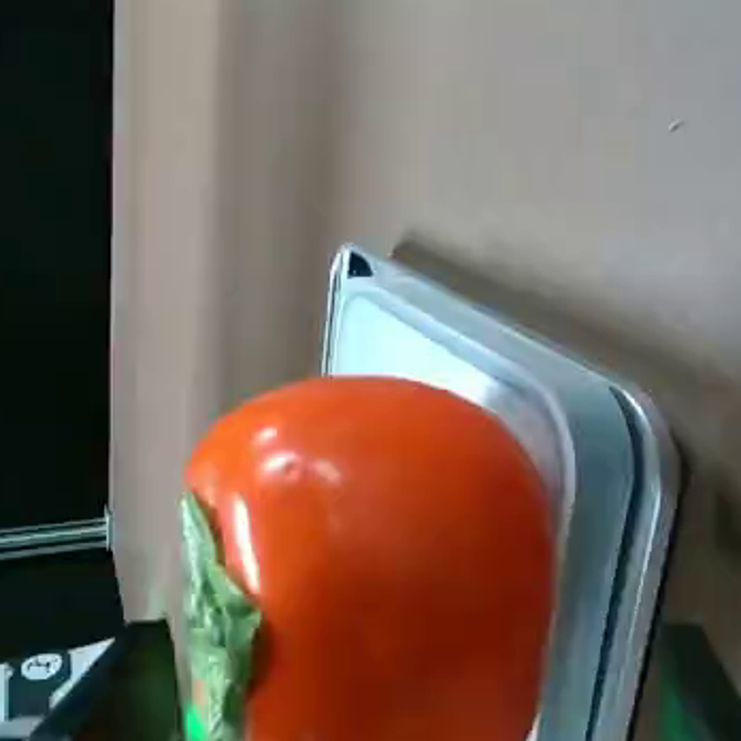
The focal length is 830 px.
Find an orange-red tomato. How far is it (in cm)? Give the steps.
Position in the image: (375, 509)
Opposite edges: (264, 621), (555, 571)
Size in the image = sqrt((555 - 264)^2 + (621 - 571)^2) = 295 px
Physical size: about 5.2 cm
Distance = focal length * physical size / size in the image = 830 * 5.2 / 295 = 14.6 cm
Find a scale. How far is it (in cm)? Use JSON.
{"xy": [599, 443], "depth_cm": 16.5}
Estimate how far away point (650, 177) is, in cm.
19.4
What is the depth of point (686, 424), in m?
0.185
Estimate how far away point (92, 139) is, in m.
1.134
